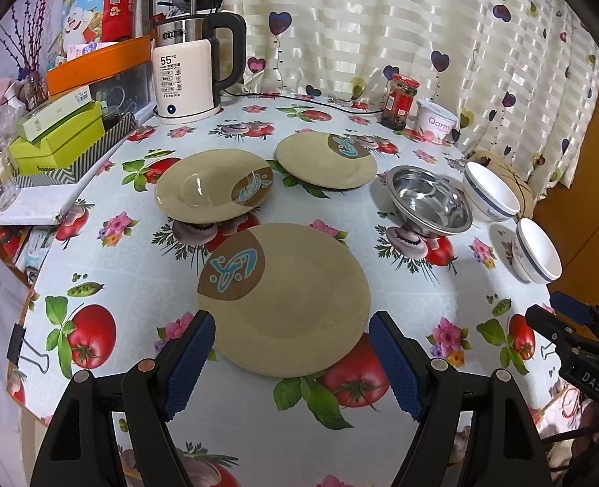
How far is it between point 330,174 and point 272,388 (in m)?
0.27

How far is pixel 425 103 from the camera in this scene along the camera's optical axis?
47.7 cm

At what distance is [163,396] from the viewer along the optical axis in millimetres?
57

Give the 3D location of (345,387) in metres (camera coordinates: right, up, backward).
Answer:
(0.037, -0.111, -0.167)

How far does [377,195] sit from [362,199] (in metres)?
0.03

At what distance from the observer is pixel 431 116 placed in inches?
18.17

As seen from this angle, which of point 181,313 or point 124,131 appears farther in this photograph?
point 124,131

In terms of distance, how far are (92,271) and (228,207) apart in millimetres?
174

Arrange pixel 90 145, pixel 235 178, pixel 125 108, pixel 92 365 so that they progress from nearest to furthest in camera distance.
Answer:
pixel 92 365 → pixel 235 178 → pixel 90 145 → pixel 125 108

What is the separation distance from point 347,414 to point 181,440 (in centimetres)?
12.8

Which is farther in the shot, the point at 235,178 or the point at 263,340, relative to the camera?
the point at 235,178

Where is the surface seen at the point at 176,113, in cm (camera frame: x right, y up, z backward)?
(-24.4, 26.3, -40.3)

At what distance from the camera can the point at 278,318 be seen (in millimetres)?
196

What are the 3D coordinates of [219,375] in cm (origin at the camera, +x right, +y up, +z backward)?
(-6.0, -10.0, -16.2)

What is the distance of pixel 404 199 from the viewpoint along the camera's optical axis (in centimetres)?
31.4

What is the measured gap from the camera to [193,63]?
0.34m

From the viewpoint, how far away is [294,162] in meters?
0.33

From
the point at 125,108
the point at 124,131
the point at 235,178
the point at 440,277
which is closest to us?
the point at 440,277

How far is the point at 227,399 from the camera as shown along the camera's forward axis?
15.1 centimetres

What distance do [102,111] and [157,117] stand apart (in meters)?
0.14

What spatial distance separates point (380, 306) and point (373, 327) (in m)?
0.12

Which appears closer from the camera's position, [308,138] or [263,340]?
[263,340]

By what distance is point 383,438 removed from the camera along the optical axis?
0.14m
